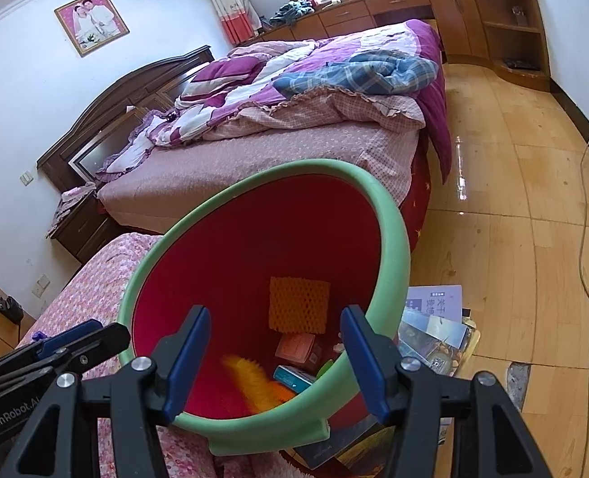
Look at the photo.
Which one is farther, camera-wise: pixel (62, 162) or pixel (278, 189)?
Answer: Pixel (62, 162).
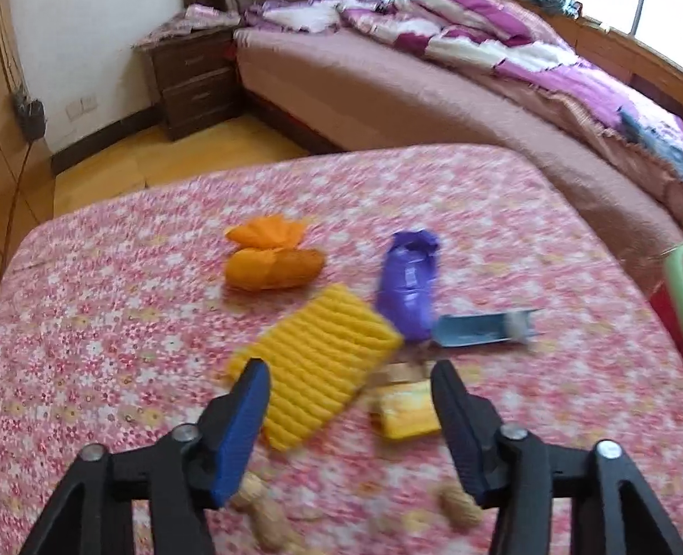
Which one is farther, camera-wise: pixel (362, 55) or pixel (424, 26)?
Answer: Pixel (424, 26).
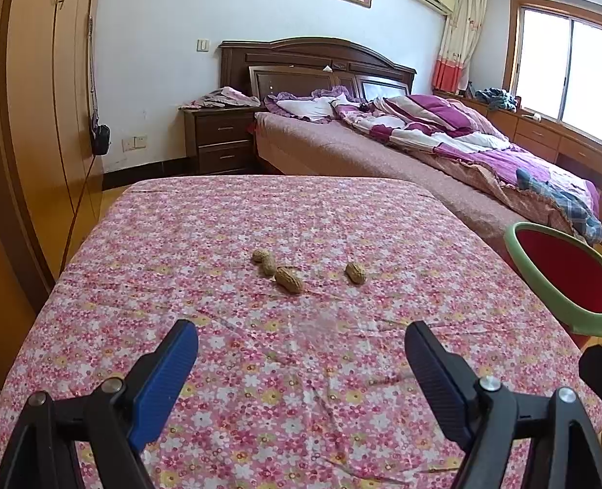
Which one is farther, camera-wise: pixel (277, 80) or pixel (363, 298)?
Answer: Pixel (277, 80).
